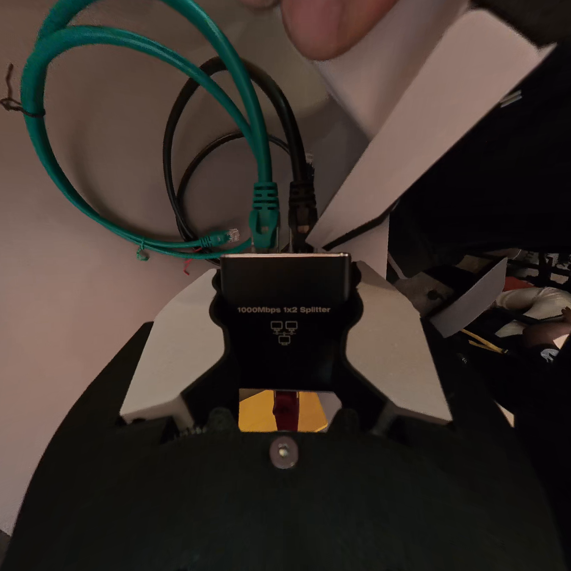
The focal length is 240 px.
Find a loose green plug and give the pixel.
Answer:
(221, 238)

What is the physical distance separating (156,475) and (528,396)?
0.361 m

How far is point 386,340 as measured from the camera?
79 mm

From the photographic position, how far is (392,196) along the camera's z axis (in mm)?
64

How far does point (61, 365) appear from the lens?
0.241 meters

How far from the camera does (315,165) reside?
0.930 feet

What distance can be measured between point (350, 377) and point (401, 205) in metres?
0.389

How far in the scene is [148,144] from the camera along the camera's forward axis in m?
0.210

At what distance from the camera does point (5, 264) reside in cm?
19.8

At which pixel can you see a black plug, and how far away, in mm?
(302,206), 94 mm

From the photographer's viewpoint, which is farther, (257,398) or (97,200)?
(257,398)

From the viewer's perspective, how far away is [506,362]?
1.206m

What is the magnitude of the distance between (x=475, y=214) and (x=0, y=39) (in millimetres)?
469

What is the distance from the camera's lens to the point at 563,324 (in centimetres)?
119.7

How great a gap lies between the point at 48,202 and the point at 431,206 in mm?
445

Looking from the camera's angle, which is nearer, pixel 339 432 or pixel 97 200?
pixel 339 432

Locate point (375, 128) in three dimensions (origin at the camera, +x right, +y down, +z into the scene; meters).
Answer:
(0.022, -0.038, 0.058)

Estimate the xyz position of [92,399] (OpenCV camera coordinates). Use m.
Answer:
(-0.050, 0.030, 0.062)

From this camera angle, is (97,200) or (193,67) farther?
(97,200)
